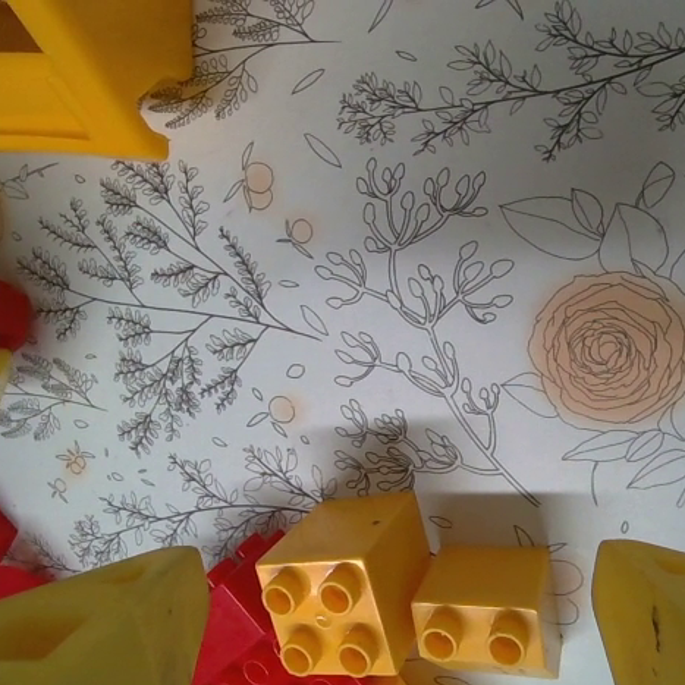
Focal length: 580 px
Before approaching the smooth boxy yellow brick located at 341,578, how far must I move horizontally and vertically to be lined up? 13 mm to the left and 33 mm down should do it.
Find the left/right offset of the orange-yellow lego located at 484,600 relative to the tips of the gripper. I'd say 21 mm to the right.
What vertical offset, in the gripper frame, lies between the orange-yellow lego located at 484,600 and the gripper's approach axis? Moving 41 mm down aligns it.
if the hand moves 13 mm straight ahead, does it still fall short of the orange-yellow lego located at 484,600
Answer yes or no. yes
